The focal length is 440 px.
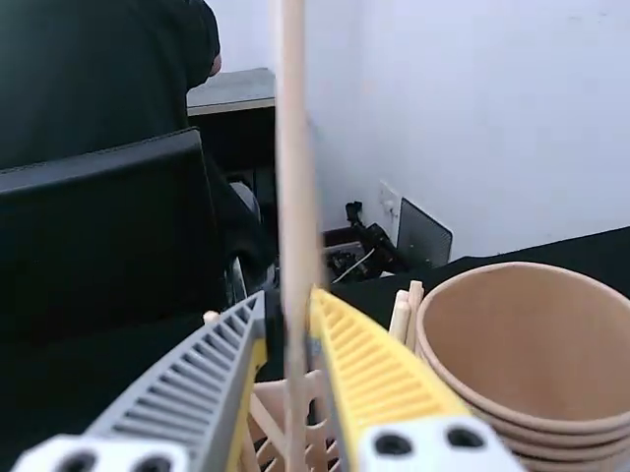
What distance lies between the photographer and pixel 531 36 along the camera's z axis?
2.533 ft

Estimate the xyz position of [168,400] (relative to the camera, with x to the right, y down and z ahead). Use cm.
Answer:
(-2.7, 3.1, 8.4)

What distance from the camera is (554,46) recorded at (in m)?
0.73

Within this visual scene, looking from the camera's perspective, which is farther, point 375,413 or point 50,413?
point 50,413

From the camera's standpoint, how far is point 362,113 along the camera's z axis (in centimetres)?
137.2

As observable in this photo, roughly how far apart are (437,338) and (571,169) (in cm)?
71.2

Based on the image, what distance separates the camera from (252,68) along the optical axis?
64.69 inches

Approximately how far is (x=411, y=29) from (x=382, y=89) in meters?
0.21

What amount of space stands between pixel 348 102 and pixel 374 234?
444 millimetres

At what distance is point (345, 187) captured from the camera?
5.325 feet

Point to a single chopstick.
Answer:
[292,147]

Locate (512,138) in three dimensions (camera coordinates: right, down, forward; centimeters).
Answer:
(38.4, -19.1, 86.4)

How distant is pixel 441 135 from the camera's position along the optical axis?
1058mm

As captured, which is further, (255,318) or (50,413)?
(50,413)

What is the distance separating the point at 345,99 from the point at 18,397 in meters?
1.26

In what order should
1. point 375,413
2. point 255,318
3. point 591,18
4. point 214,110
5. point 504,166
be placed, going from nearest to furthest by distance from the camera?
point 375,413 → point 255,318 → point 591,18 → point 504,166 → point 214,110

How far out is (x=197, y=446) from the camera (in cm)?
7.6

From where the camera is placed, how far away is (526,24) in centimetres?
77.4
